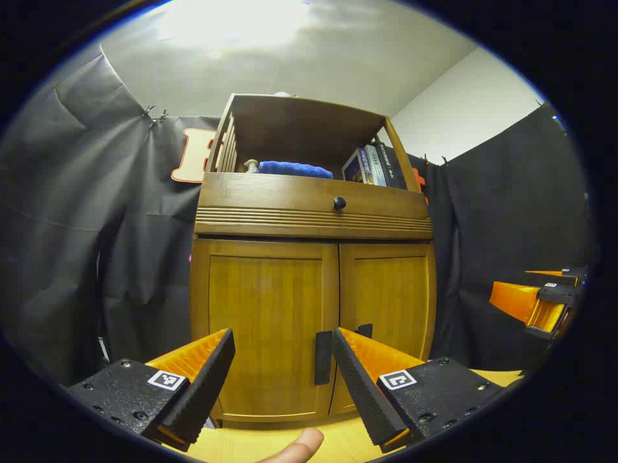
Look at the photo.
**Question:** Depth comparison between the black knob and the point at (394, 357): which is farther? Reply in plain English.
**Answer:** Comparing how far the black knob and the point at (394, 357) are from the camera, the farther is the black knob.

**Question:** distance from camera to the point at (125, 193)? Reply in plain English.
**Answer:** Along the camera's viewing axis, the point at (125, 193) is 48.9 cm out.

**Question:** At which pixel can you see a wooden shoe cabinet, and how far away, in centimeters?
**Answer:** (313, 225), 39.1 cm

